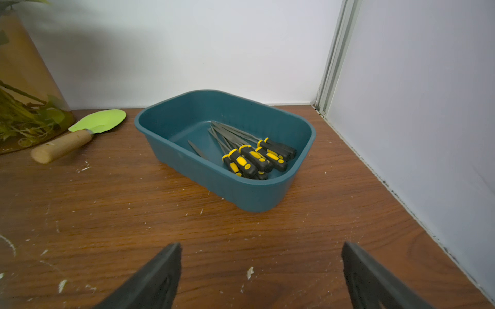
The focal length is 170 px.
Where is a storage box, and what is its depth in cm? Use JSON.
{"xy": [233, 191], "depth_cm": 21.1}
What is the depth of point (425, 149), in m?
0.265
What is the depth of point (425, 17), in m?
0.254
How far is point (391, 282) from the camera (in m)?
0.065
